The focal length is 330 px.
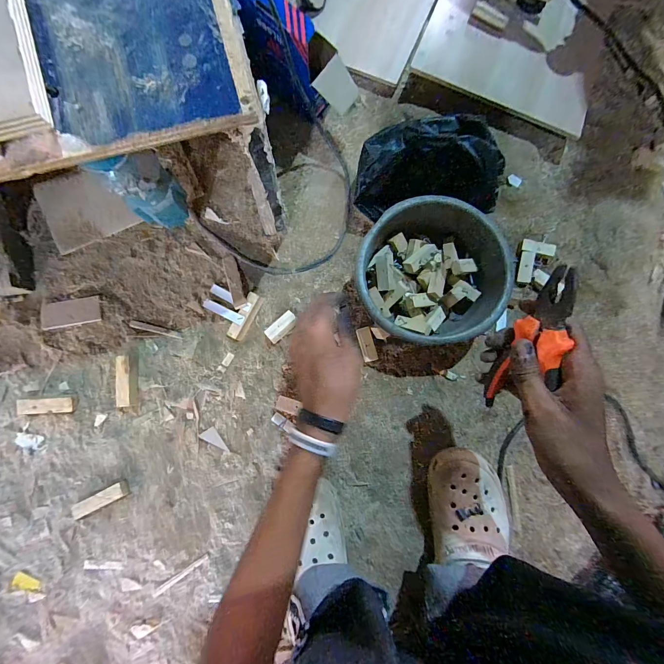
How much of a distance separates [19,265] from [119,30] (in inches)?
15.44

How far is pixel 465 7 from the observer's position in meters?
0.546

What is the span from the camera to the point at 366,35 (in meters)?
0.563

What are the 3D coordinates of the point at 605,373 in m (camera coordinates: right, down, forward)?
(0.440, 0.068, 0.529)

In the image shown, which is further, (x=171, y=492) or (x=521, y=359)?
(x=171, y=492)

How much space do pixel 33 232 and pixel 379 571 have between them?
734 mm

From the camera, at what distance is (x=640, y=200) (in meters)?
0.542

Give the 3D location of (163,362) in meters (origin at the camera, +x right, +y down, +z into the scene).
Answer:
(-0.262, 0.048, 0.511)

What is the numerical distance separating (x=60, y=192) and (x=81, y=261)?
0.398ft

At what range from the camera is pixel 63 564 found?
1.552 feet

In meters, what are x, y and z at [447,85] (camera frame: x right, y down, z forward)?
(0.186, -0.397, 0.532)

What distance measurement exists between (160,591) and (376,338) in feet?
1.547

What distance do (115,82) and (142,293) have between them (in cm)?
31.0

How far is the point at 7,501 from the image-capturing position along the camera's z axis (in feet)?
1.579

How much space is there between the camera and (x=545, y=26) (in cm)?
55.8

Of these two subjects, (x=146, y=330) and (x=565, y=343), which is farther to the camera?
(x=146, y=330)

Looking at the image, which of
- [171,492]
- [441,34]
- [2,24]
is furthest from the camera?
[441,34]

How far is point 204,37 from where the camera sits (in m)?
0.290

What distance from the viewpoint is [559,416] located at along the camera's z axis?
25.8 cm

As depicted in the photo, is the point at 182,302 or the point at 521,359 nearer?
the point at 521,359

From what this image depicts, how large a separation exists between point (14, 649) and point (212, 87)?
751mm

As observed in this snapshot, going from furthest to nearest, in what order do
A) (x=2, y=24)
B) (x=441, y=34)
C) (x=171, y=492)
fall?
(x=441, y=34)
(x=171, y=492)
(x=2, y=24)

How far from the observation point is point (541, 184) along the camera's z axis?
0.555 m
